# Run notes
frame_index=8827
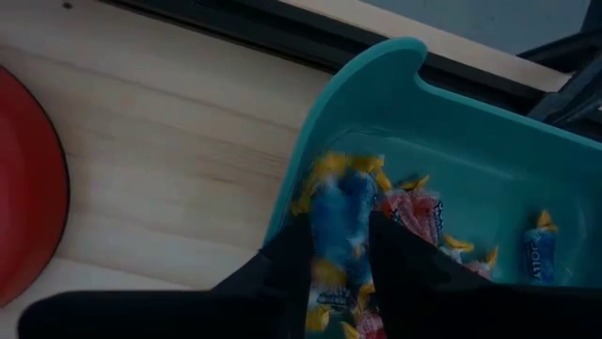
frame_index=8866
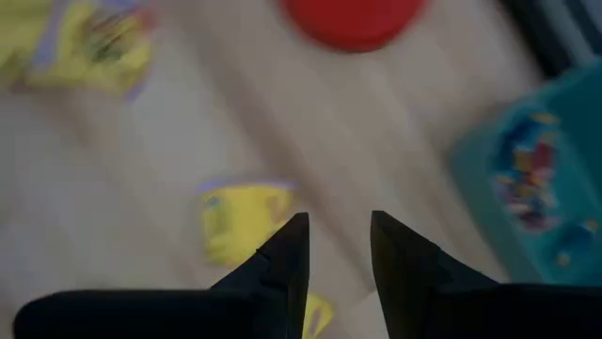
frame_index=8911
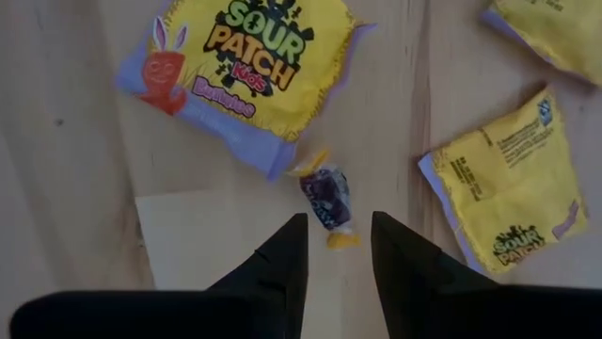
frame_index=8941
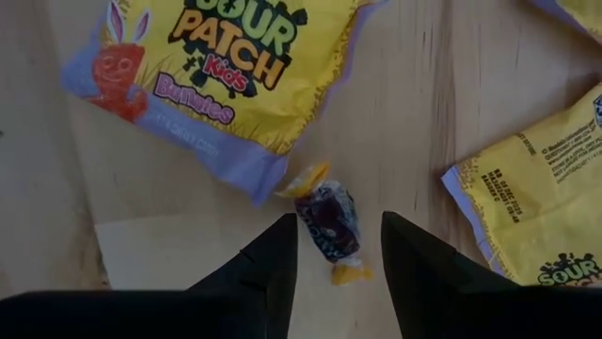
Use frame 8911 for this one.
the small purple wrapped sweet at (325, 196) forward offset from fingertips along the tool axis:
26 mm
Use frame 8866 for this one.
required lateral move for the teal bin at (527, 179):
Right
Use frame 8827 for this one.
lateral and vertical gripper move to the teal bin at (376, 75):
14 mm to the right, then 50 mm up
